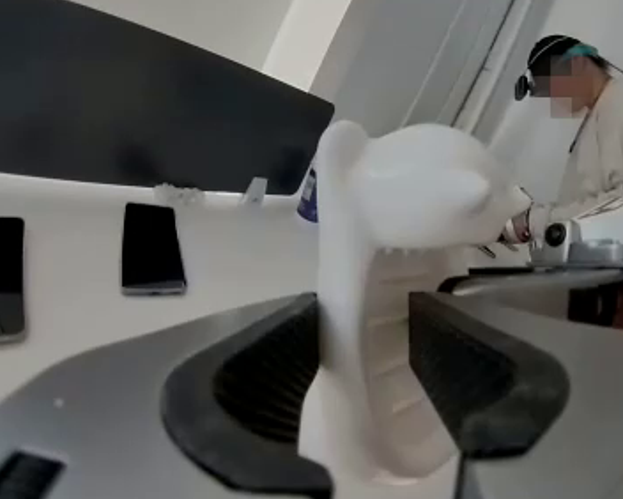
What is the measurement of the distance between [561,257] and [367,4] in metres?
0.657

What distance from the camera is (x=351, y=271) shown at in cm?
9.6

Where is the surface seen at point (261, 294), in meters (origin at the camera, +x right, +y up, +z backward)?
(-0.068, -0.062, -0.376)

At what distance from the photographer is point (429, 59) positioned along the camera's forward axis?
0.738m

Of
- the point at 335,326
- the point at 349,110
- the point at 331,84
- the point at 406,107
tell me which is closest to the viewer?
the point at 335,326

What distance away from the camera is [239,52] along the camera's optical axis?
55.6 centimetres

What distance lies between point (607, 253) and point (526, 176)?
1.804 metres

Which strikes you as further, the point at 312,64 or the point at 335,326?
the point at 312,64

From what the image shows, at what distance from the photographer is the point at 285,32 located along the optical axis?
1.823 ft

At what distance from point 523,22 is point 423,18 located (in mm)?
994

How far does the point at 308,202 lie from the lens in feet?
1.833

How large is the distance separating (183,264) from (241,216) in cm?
18.2

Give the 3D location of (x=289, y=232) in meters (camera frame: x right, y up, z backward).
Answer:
(-0.043, 0.032, -0.527)

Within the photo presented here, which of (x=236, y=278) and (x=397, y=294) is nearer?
(x=397, y=294)

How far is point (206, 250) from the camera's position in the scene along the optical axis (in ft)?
1.296

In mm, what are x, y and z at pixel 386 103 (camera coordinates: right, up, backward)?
(243, 480, -767)

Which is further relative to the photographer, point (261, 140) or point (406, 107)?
point (406, 107)

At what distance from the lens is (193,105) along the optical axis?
1.180 feet

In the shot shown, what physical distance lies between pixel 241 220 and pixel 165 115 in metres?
0.219

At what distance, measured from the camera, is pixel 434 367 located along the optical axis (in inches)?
3.33

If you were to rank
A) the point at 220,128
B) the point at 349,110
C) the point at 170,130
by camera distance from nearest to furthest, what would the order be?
the point at 170,130
the point at 220,128
the point at 349,110

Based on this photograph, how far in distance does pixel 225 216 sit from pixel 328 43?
432 mm

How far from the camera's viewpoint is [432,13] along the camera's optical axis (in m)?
0.589
